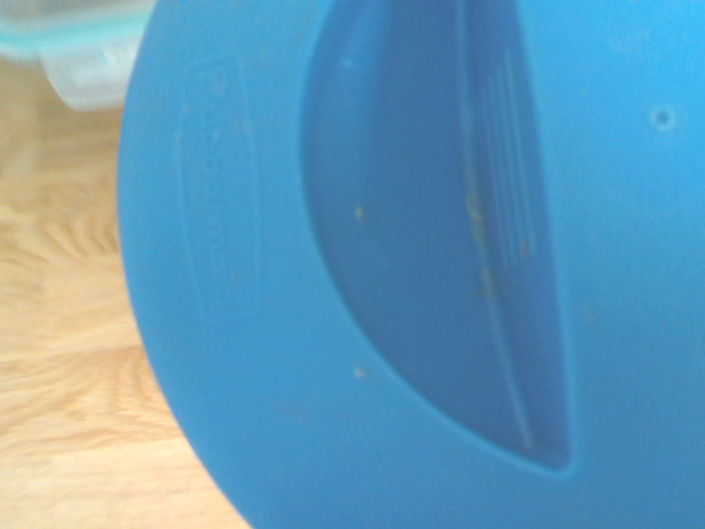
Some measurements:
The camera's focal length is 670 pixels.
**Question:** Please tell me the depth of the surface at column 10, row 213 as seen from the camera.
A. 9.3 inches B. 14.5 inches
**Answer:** B

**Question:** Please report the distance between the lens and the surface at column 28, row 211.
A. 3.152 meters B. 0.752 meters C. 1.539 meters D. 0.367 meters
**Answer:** D

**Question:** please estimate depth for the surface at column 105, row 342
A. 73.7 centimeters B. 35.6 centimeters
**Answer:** B

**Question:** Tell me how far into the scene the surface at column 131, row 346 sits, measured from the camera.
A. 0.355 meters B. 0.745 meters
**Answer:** A

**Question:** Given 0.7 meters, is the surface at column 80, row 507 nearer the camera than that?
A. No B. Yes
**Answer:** B

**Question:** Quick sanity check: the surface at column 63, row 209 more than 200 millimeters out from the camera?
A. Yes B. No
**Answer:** A

